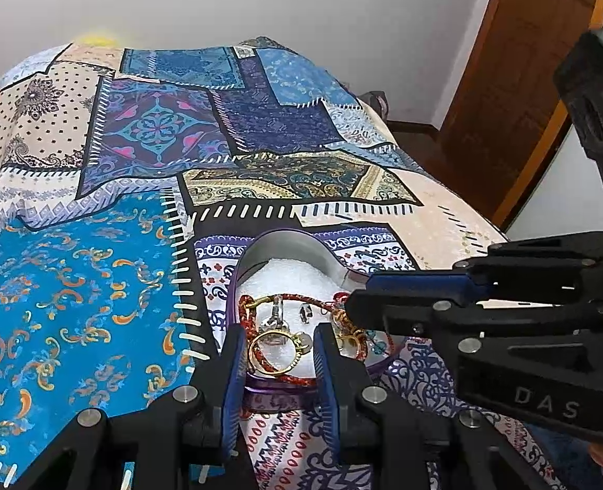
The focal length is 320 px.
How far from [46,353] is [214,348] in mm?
98

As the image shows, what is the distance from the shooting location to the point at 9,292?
141 millimetres

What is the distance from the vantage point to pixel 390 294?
0.129m

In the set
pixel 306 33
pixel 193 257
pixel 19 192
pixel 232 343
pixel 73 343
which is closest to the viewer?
pixel 232 343

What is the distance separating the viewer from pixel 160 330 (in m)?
0.163

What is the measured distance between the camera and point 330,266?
192 mm

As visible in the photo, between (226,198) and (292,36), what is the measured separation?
1370 mm

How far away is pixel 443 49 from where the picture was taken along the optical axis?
63.55 inches

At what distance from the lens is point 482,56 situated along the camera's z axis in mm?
1523

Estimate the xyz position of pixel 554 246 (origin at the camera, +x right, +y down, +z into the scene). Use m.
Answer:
(0.135, 0.000, 0.133)

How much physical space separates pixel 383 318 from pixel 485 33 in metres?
2.192

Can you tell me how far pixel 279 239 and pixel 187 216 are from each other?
0.082m

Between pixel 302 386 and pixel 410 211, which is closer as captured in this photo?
pixel 302 386

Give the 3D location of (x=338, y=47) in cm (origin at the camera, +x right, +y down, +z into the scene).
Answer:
(20.0, -99.1, 139.6)

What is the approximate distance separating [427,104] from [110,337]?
2266mm

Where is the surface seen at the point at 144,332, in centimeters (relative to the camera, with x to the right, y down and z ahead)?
(-8.9, 5.0, 16.3)

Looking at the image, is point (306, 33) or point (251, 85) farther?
point (306, 33)

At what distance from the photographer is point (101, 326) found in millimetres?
160

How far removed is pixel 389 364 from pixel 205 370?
0.322ft

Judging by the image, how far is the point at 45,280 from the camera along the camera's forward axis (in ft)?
0.526

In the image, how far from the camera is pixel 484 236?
1.039 ft

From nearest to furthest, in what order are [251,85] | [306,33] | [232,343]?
[232,343], [251,85], [306,33]

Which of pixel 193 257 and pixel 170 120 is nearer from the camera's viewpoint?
pixel 193 257
